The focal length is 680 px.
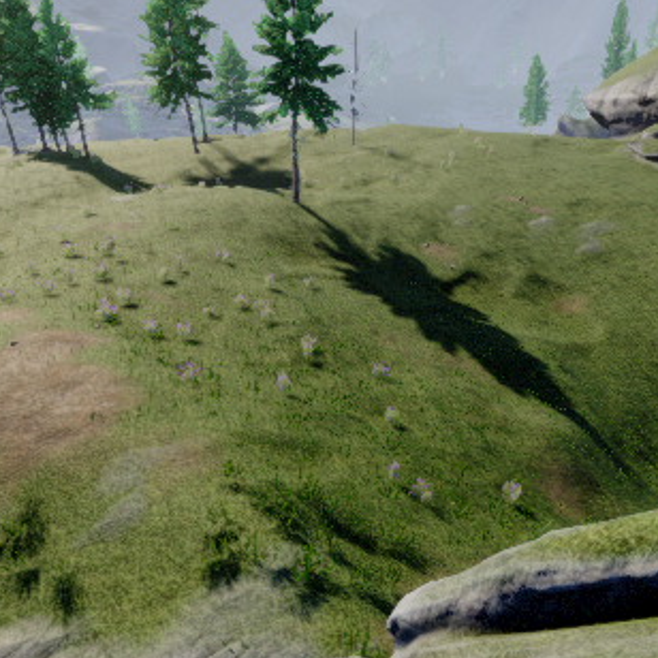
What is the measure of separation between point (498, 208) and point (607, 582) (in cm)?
3782

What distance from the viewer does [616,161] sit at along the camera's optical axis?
46112 millimetres

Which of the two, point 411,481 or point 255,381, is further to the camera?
point 255,381

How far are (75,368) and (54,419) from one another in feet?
8.96

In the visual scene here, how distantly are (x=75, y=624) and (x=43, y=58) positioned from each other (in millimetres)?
43633

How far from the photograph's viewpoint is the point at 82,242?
1303 inches

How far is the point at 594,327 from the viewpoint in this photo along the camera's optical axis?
102 ft

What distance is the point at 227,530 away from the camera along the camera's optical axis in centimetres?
1358

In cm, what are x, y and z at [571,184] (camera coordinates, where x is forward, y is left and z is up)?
(4235, -1516, 885)

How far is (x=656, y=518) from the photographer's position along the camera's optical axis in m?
4.43

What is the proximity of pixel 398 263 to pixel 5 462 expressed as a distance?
22337 mm

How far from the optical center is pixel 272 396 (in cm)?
2084

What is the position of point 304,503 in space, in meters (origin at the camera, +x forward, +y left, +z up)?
(15.10, 0.52, -3.93)

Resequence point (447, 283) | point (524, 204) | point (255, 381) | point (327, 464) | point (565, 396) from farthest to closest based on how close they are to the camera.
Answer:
1. point (524, 204)
2. point (447, 283)
3. point (565, 396)
4. point (255, 381)
5. point (327, 464)

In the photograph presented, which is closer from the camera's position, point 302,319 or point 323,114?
point 302,319

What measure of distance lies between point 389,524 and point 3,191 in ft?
111

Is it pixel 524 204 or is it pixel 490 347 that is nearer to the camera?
pixel 490 347

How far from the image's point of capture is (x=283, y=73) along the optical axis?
35.7 m

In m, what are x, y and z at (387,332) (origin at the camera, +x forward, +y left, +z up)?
(28.47, -2.52, -0.21)

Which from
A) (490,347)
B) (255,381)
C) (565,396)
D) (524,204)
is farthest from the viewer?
(524,204)

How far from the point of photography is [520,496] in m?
19.4

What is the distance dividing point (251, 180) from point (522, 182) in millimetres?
18282

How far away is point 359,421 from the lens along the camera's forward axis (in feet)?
67.7
